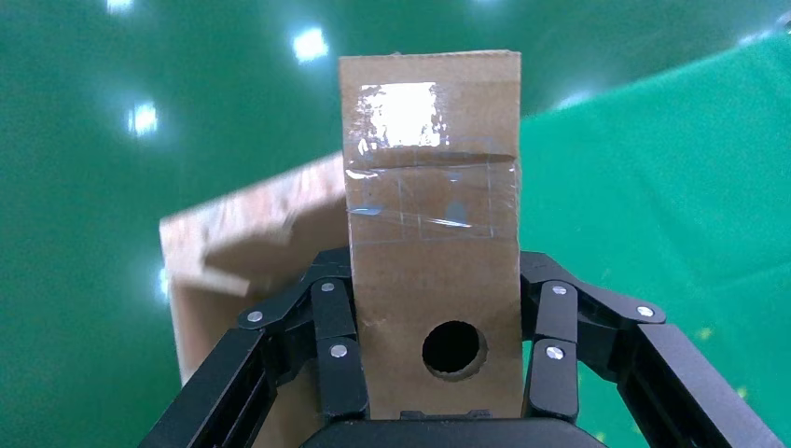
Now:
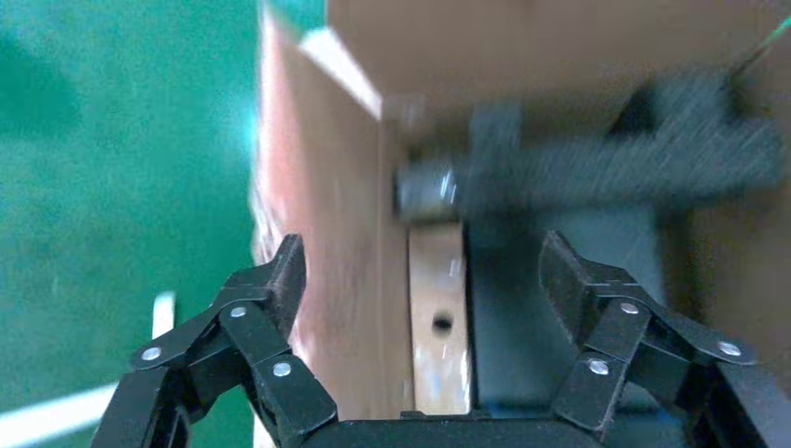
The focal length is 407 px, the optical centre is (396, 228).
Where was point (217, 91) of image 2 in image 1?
[133, 288]
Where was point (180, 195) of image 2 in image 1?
[119, 367]
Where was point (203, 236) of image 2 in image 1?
[143, 391]
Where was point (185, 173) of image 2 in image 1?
[119, 350]
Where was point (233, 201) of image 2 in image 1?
[160, 359]
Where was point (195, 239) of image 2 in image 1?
[137, 395]
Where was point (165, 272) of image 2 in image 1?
[117, 427]
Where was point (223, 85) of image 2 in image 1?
[136, 282]
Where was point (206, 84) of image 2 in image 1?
[124, 284]
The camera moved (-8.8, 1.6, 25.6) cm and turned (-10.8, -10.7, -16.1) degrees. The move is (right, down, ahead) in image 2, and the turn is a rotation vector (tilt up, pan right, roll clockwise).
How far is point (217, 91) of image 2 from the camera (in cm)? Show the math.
Match in image 1: (133, 288)
Lens distortion: small
Without the rotation = (133, 288) rotated by (10.8, 10.7, 16.1) degrees = (233, 151)
Disparity in y = 151 - 91 = 60 px
Pixels from centre = 151 - 228 = -77 px
Depth = (focal length * move down - pixels from centre * move ahead) / disparity = (407 * 1.6 - (-77) * 25.6) / 60 = (651.2 - (-1971.2)) / 60 = 2622.4 / 60 = 43.7 cm
